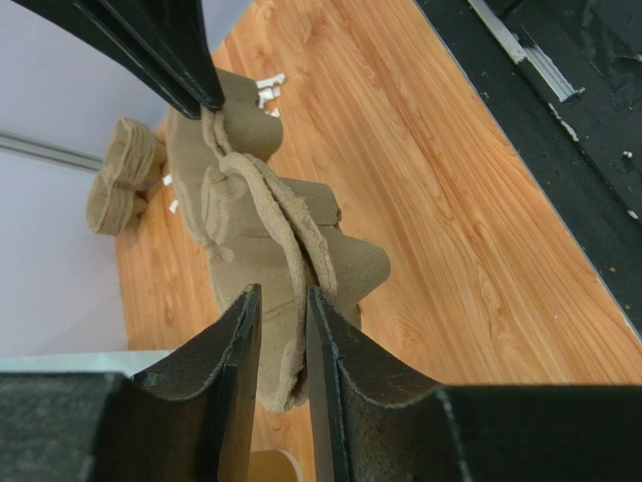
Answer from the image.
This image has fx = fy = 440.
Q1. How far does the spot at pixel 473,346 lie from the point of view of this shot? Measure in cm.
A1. approximately 38.3 centimeters

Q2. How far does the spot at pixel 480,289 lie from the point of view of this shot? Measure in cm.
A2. approximately 38.6 centimeters

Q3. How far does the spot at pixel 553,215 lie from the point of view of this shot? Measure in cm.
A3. approximately 35.8 centimeters

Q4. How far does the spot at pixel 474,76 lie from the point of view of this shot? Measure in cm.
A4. approximately 42.1 centimeters

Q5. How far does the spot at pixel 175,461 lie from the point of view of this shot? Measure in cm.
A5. approximately 4.7 centimeters

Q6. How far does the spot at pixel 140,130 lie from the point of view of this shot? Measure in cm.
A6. approximately 72.6 centimeters

